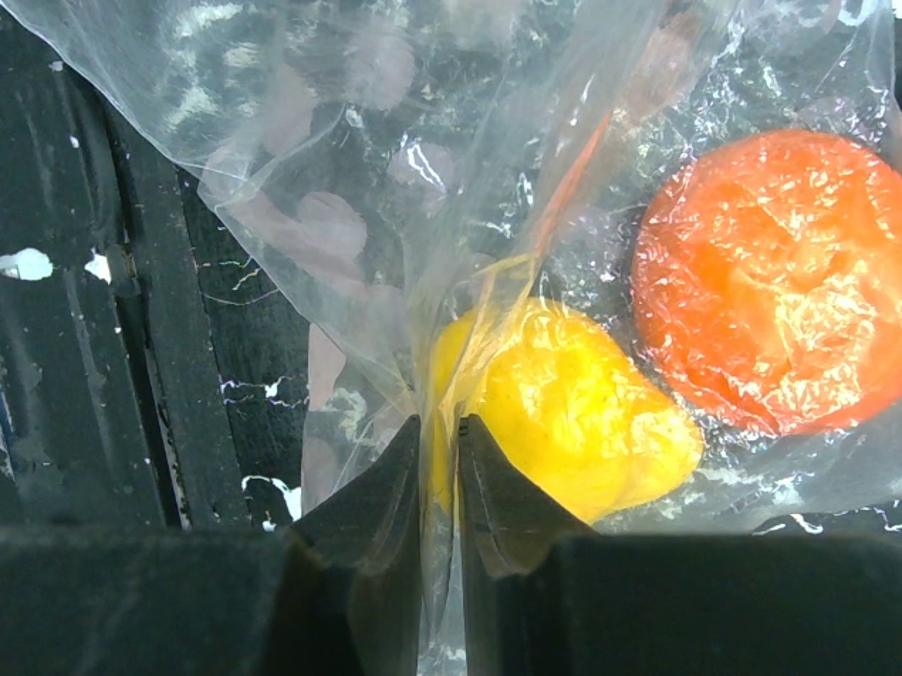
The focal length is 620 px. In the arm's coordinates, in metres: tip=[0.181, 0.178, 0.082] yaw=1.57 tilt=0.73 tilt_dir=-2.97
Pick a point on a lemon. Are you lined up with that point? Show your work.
Lemon: at (571, 405)
Going straight down, the gripper lands at: (442, 426)
Offset right in the image ≈ 0.033 m
Offset up in the image ≈ -0.001 m
Image right, in the arm's axes = (cos(yaw), sin(yaw)) = (cos(1.57), sin(1.57)) = (0.001, 1.000)
Image up, in the arm's axes = (-sin(yaw), cos(yaw)) = (-1.000, 0.001)
Move = offset right × image right + offset up × image up = 0.033 × (0.001, 1.000) + (-0.001) × (-1.000, 0.001) = (0.001, 0.033) m
Target = tip + move = (0.181, 0.178) + (0.001, 0.033) = (0.182, 0.211) m
Length of the move = √(0.001² + 0.033²) = 0.033 m
Lined up (within 0.02 m)? 0.033 ≥ 0.02, so no
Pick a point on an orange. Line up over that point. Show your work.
Orange: at (791, 277)
Going straight down, the gripper lands at: (442, 426)
Offset right in the image ≈ 0.086 m
Offset up in the image ≈ 0.035 m
Image right, in the arm's axes = (cos(yaw), sin(yaw)) = (cos(1.57), sin(1.57)) = (0.001, 1.000)
Image up, in the arm's axes = (-sin(yaw), cos(yaw)) = (-1.000, 0.001)
Move = offset right × image right + offset up × image up = 0.086 × (0.001, 1.000) + 0.035 × (-1.000, 0.001) = (-0.035, 0.086) m
Target = tip + move = (0.181, 0.178) + (-0.035, 0.086) = (0.146, 0.264) m
Length of the move = √((-0.035)² + 0.086²) = 0.093 m
Lined up to begin with (within 0.02 m)? 0.093 ≥ 0.02, so no
